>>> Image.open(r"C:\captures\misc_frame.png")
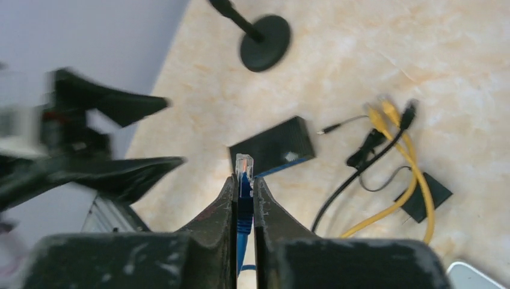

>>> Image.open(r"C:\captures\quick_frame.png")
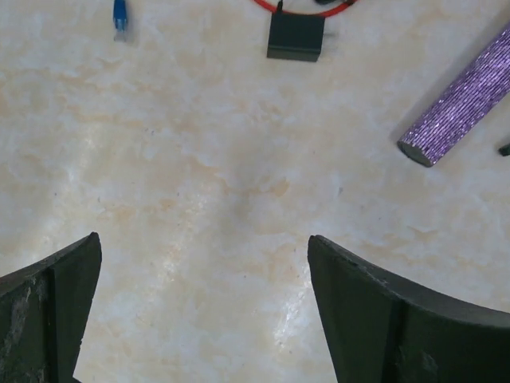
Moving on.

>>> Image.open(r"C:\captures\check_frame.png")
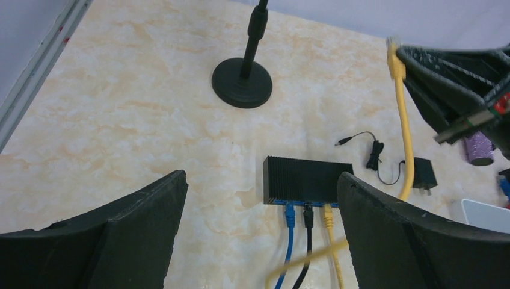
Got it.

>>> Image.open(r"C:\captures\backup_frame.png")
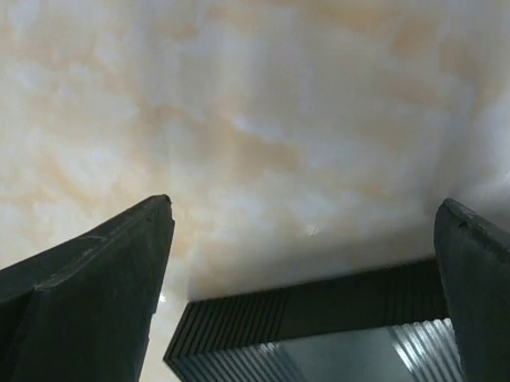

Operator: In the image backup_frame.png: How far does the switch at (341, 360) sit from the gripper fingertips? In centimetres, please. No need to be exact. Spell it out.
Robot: six centimetres
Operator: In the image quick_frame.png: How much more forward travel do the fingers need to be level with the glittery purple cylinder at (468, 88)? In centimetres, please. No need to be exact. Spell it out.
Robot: seventeen centimetres
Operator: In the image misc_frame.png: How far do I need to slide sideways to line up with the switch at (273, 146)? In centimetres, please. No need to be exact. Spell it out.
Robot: right three centimetres
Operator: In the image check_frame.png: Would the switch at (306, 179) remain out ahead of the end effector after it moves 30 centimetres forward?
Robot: no
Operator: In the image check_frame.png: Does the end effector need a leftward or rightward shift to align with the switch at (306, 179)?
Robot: right
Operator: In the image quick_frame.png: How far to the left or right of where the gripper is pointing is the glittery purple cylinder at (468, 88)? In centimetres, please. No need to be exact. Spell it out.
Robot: right twenty-two centimetres
